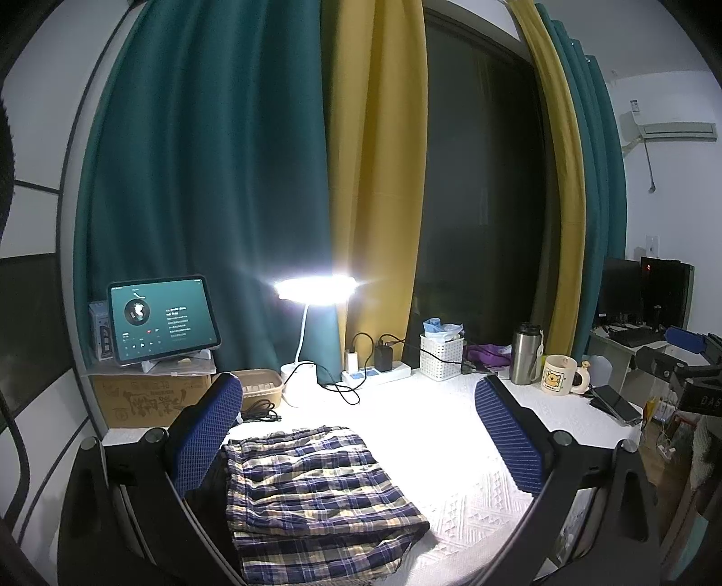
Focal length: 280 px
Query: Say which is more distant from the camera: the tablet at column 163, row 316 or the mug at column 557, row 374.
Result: the mug
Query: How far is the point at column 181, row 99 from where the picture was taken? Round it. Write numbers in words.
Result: seventeen inches
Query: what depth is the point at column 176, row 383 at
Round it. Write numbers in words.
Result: seventeen inches
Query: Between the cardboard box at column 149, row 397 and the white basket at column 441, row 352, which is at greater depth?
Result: the white basket
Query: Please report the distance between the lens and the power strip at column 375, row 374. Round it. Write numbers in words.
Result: twenty-nine inches
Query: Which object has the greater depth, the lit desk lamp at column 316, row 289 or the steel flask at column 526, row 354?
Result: the steel flask
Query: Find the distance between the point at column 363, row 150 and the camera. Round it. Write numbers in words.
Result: twenty-five inches
